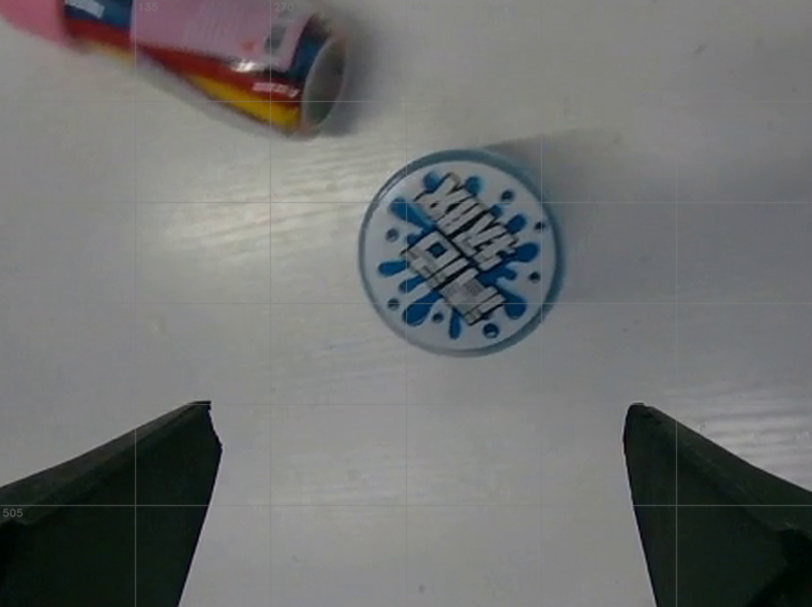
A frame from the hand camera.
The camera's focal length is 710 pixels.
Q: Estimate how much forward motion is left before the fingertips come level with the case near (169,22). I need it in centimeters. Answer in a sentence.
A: The case near (169,22) is 15.0 centimetres ahead.
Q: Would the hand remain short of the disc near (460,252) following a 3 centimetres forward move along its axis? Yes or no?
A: Yes
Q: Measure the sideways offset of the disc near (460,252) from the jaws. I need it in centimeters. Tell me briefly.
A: 1.0 centimetres right or so.
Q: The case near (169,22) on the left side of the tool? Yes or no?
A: Yes
